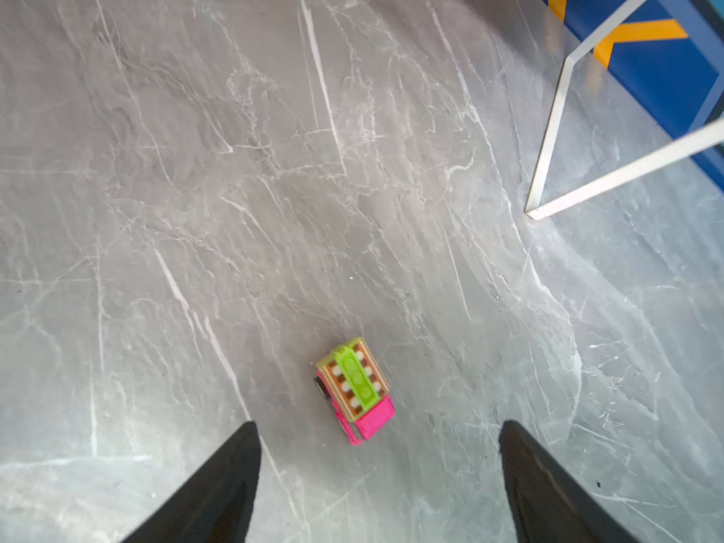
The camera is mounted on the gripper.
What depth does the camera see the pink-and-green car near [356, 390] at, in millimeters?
148 mm
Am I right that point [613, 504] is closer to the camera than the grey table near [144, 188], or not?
no
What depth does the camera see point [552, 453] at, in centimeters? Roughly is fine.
22 cm
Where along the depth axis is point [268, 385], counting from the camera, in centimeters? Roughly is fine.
17 cm
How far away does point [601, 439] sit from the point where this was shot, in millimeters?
233 mm
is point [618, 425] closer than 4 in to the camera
no
